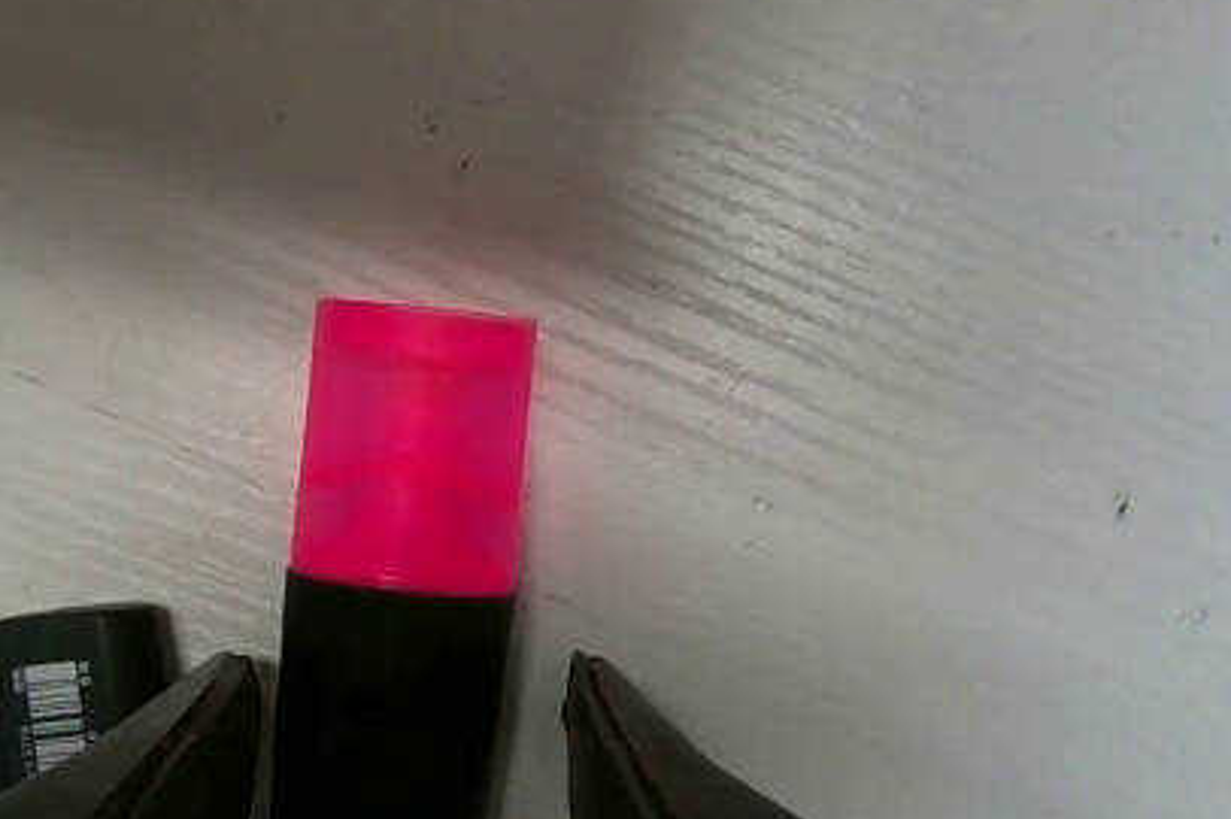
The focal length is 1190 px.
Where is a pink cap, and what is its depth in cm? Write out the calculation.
Location: (419, 392)
Endpoints: (402, 591), (431, 310)
Apparent size = √((431 − 402)² + (591 − 310)²) = 282 px
Real size ≈ 3.2 cm
Depth = focal length × real size / apparent size = 1190 × 3.2 / 282 = 13.5 cm
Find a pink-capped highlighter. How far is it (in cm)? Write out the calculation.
Location: (401, 596)
Endpoints: (278, 717), (495, 741)
Apparent size = √((495 − 278)² + (741 − 717)²) = 218 px
Real size ≈ 2.6 cm
Depth = focal length × real size / apparent size = 1190 × 2.6 / 218 = 14.2 cm
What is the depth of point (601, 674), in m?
0.137
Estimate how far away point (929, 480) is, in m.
0.144
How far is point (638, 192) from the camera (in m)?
0.143
